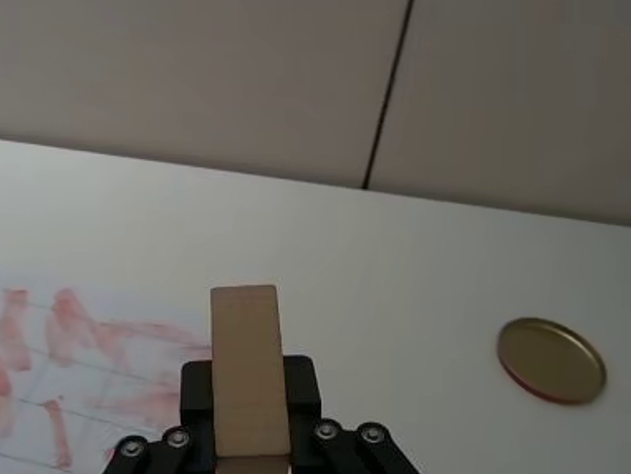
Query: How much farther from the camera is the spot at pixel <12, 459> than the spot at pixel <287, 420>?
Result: I'd say 6 inches.
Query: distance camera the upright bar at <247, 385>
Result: Estimated at 6 inches.
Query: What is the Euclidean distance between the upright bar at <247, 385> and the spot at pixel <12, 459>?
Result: Looks like 8 inches.
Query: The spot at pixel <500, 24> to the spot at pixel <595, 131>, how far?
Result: I'd say 5 inches.
